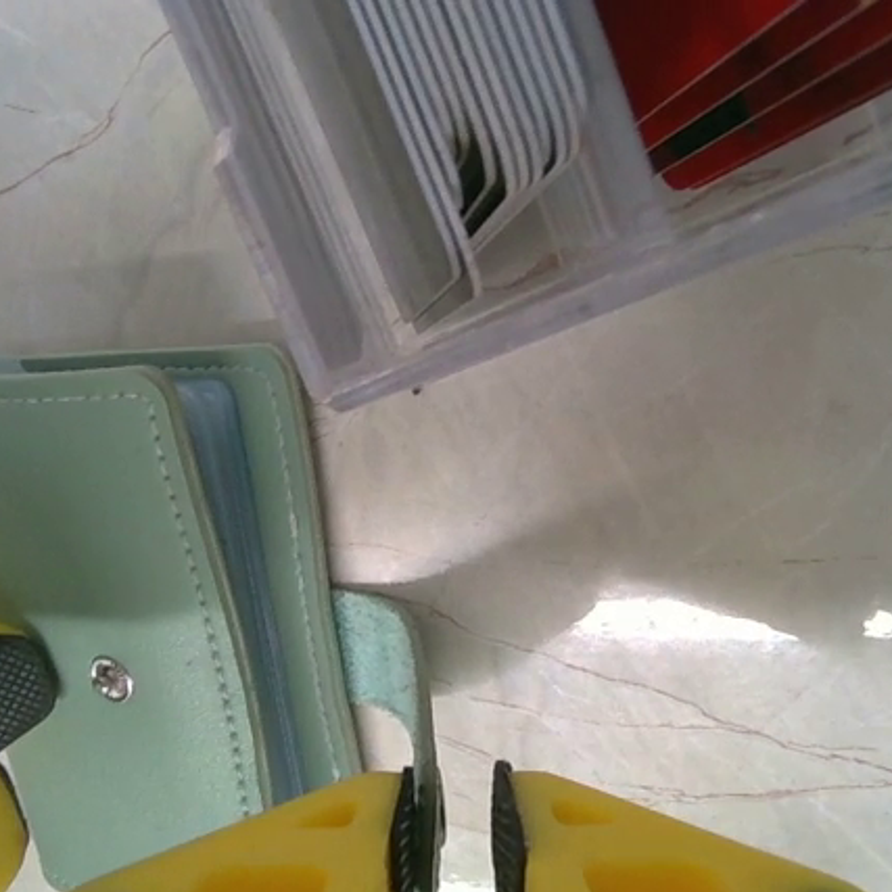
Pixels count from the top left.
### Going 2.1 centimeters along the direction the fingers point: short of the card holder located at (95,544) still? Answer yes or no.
Yes

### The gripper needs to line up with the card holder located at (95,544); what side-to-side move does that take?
56 millimeters to the left, roughly.

